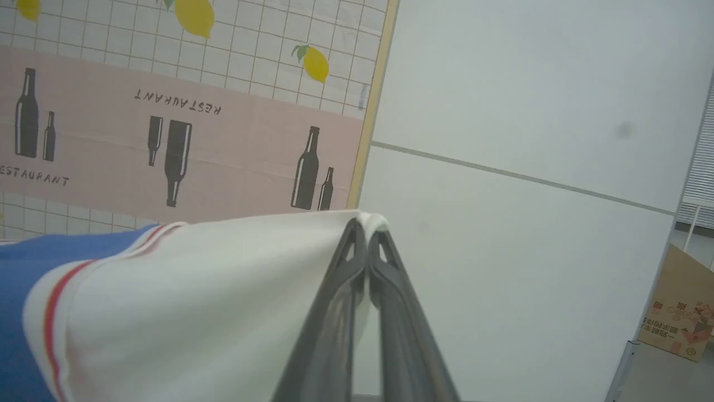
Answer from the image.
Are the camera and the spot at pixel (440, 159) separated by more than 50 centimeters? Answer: Yes
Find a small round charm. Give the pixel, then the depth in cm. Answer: I can't answer that: there isn't a small round charm in the photo.
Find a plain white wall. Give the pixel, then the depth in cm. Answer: (530, 112), 76.8 centimeters
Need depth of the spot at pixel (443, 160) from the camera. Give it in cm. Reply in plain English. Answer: The range from the camera to the spot at pixel (443, 160) is 76.6 centimeters.
